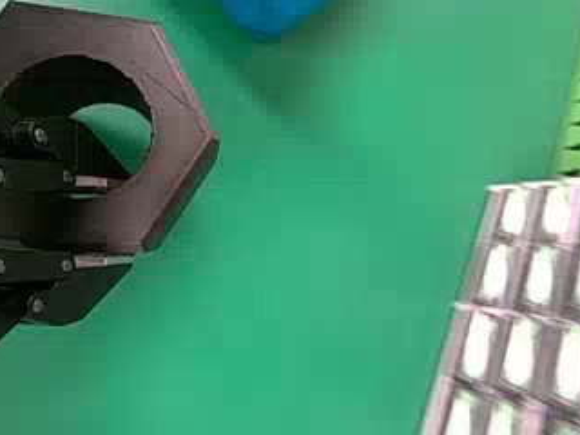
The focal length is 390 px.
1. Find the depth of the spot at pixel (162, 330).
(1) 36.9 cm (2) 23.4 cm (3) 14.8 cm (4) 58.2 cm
2
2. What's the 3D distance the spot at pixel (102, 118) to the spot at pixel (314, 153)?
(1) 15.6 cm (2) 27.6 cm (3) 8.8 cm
1
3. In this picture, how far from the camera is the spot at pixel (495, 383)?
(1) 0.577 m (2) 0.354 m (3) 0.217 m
2
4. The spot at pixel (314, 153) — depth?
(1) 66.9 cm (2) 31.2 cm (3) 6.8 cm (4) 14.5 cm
2
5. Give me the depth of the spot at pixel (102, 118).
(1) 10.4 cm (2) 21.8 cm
2
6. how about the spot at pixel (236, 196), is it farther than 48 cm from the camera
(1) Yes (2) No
2
